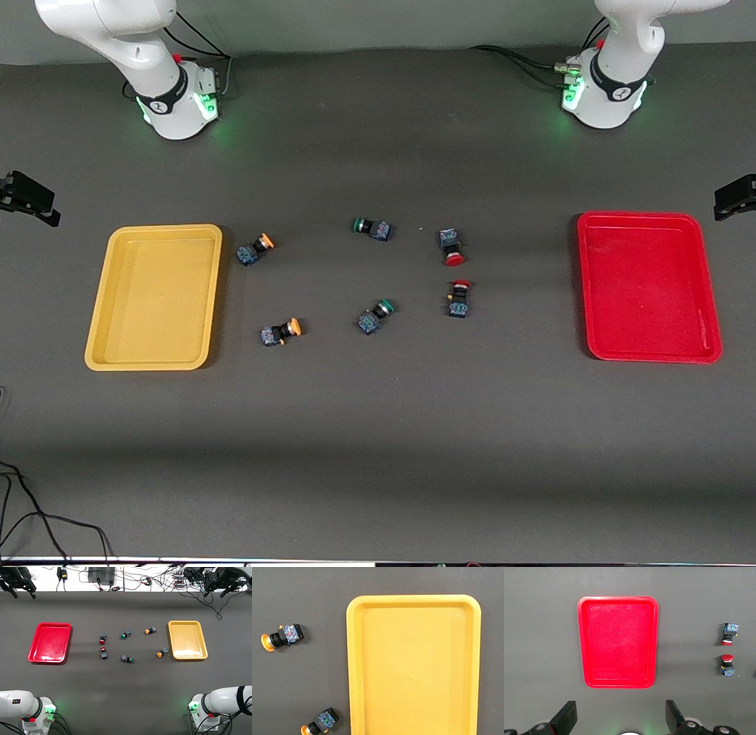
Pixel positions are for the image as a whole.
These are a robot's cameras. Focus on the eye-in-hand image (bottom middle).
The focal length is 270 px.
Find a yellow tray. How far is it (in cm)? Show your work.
Position in the image: (412, 598)
Edges: (348, 675), (479, 675)
Span in the image = 479 - 348 = 131 px
Physical span ≈ 26.7 cm
Depth = focal length × physical span / span in the image = 270 × 26.7 / 131 = 55.0 cm
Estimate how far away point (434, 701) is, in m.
0.579
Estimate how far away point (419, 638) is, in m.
0.560
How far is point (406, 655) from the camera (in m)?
0.566
